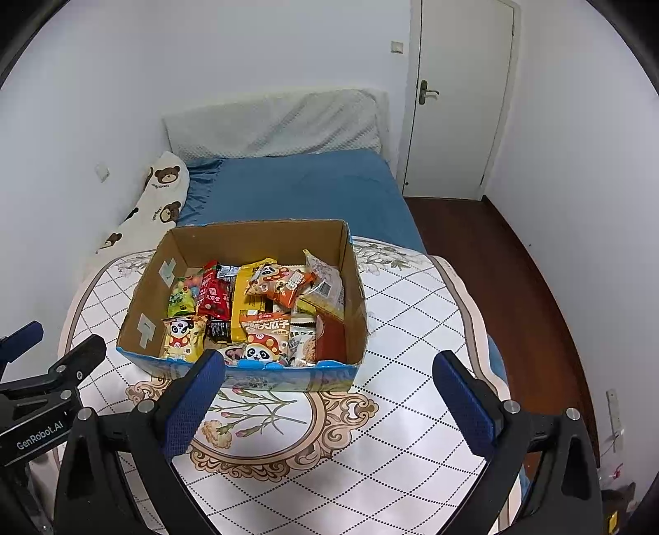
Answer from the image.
Q1. The spot at (x=396, y=280) — depth? [centimetres]
A1. 45.9

Q2. Tell me: the spot at (x=115, y=305) or the spot at (x=514, y=193), which is nearer the camera?
A2. spot at (x=115, y=305)

Q3. which is deeper the spot at (x=147, y=284) or the spot at (x=379, y=77)
A3. spot at (x=379, y=77)

Q4. Distance between the spot at (x=514, y=193) and the spot at (x=396, y=280) please
[centimetres]
A4. 180.7

Q5. How far is the spot at (x=147, y=284) located from the spot at (x=151, y=157)? [centimetres]
A5. 140.3

Q6. What's the z-distance of the spot at (x=417, y=82) from the camera? [centimetres]
A6. 121.6

Q7. How far does the spot at (x=151, y=157) lie from the point of view of this shot? [centimetres]
A7. 118.5

